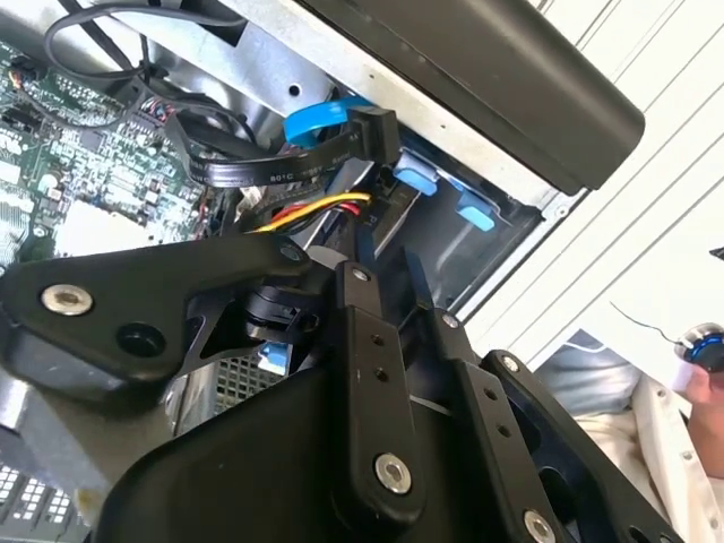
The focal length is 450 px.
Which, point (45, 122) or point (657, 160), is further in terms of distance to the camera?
point (657, 160)

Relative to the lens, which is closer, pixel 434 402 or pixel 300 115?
pixel 434 402

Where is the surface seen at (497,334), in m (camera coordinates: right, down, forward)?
(0.141, 0.066, 0.464)

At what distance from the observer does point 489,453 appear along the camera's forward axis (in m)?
0.07

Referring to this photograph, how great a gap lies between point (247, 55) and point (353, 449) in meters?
0.17

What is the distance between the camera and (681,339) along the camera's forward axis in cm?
69.4

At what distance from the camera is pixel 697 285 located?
60.9cm

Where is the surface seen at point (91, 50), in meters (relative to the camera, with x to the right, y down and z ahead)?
(-0.155, -0.127, 0.254)

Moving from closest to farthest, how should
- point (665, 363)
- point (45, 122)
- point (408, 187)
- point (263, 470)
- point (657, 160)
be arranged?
1. point (263, 470)
2. point (408, 187)
3. point (45, 122)
4. point (657, 160)
5. point (665, 363)

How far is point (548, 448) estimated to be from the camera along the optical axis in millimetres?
96

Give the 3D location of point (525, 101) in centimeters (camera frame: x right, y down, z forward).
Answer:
(5.2, -5.4, 14.2)

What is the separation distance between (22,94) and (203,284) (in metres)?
0.25

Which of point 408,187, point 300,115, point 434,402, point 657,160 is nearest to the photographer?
point 434,402

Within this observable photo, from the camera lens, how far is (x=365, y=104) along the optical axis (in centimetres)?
14.5

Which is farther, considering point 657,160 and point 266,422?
point 657,160

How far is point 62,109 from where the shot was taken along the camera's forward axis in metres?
0.26

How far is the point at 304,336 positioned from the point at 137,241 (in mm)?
250

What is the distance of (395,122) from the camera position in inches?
4.82

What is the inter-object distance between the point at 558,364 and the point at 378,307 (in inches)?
33.11

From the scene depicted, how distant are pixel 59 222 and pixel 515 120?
0.29 m

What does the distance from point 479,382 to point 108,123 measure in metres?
0.27

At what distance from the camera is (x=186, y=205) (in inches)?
11.98

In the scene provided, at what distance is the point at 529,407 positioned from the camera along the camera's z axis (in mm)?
102
